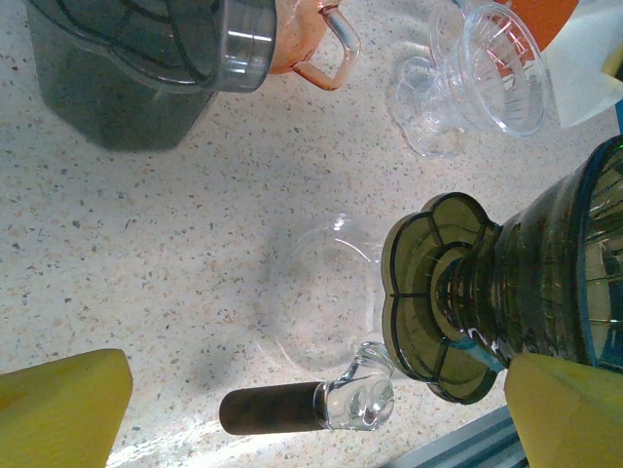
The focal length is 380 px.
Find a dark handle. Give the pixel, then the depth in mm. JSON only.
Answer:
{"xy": [268, 408], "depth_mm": 175}

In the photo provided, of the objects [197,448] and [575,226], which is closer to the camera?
[575,226]

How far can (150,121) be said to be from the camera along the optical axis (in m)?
0.227

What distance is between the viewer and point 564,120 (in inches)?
19.14

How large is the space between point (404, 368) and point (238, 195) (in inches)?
5.94

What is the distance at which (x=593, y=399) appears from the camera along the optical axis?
0.067m

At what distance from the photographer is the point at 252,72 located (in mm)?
93

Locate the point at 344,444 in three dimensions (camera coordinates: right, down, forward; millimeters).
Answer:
(23, 149, 266)

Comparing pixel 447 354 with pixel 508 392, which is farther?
pixel 447 354

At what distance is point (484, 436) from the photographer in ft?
1.115

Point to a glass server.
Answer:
(316, 292)

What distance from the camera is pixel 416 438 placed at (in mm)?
300

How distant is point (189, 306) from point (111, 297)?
0.042 metres

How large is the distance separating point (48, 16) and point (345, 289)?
226 millimetres

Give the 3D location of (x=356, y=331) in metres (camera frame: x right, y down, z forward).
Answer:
(0.034, 0.073, 0.284)

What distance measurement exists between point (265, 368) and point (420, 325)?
12.1 cm

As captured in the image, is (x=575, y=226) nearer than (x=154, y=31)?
Yes

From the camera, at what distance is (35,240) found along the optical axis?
0.191 metres

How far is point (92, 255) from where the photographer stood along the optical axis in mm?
203
